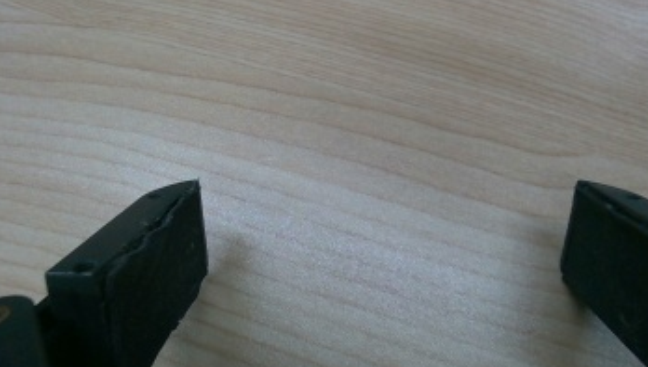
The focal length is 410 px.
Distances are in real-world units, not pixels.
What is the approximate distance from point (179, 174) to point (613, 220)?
0.339ft

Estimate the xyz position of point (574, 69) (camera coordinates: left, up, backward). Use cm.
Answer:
(-7.8, 3.5, -11.9)

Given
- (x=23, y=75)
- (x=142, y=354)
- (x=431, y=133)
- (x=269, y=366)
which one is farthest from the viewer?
(x=23, y=75)

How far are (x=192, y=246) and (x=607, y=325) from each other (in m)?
0.080

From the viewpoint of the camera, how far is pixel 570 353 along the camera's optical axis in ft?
0.287

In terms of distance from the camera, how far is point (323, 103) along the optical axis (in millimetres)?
122

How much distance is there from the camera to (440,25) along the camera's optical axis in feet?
0.432

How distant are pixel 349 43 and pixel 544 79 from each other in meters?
0.062

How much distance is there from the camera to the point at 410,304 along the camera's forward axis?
9.5 centimetres

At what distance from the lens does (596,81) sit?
117 millimetres

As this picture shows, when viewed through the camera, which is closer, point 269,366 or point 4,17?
point 269,366

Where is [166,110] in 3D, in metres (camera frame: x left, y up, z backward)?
(0.048, 0.022, -0.126)

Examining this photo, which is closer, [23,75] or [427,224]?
[427,224]

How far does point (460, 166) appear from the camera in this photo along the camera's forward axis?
0.358 feet

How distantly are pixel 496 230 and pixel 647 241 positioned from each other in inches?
1.57

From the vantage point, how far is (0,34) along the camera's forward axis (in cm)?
14.6

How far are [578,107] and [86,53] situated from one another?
0.518ft

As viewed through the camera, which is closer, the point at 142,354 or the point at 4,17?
the point at 142,354

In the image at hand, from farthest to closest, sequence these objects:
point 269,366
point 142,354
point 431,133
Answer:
point 431,133, point 269,366, point 142,354

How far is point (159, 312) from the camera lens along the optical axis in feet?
0.231

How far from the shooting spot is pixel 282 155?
0.115 meters

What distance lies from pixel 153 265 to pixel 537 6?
14.0 centimetres

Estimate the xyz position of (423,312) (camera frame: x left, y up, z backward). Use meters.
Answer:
(-0.023, -0.030, -0.094)
